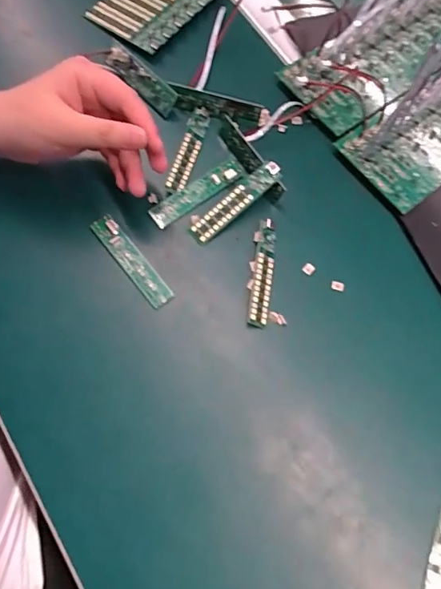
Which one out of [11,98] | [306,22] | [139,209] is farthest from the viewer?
[306,22]

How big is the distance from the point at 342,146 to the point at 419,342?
0.17 m

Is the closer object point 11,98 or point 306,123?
point 11,98

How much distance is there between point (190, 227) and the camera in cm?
38.2

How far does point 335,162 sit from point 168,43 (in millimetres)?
193

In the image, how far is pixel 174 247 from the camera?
0.38m

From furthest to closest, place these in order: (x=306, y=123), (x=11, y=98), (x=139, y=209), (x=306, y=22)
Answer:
(x=306, y=22), (x=306, y=123), (x=139, y=209), (x=11, y=98)

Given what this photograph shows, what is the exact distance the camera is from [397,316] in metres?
0.37

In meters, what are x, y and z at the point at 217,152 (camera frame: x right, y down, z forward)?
(-0.003, -0.123, 0.413)

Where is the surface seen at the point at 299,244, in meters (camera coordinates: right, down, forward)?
(0.064, -0.041, 0.388)

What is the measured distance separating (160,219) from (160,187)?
0.03 m

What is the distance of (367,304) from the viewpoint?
368 millimetres

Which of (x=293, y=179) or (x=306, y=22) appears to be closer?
(x=293, y=179)

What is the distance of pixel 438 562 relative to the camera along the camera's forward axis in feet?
1.04

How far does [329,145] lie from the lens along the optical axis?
0.41m

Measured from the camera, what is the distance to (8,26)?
50.1cm

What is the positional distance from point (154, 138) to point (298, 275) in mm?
150

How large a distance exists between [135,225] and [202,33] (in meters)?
0.21

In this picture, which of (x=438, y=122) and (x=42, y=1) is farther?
(x=42, y=1)

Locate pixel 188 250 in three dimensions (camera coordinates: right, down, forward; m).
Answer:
(-0.025, -0.035, 0.380)

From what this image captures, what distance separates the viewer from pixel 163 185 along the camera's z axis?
1.273ft

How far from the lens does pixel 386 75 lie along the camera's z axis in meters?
0.44

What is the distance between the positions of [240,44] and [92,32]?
0.14 m
